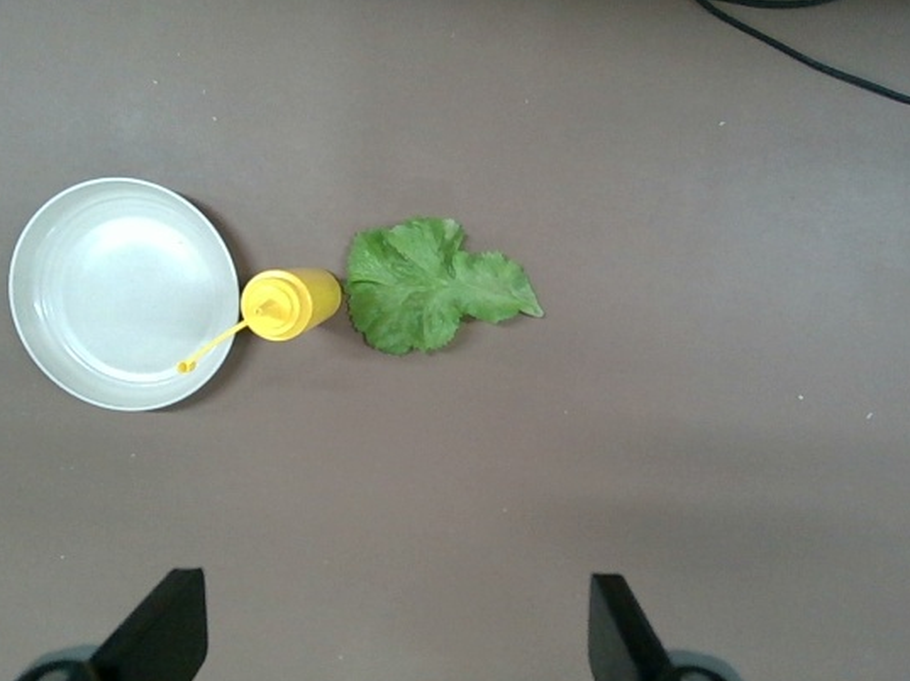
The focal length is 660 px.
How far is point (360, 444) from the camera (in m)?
0.593
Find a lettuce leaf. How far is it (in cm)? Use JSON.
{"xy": [414, 283], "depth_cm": 56.3}
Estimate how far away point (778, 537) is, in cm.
59.6
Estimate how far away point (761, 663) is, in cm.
61.2
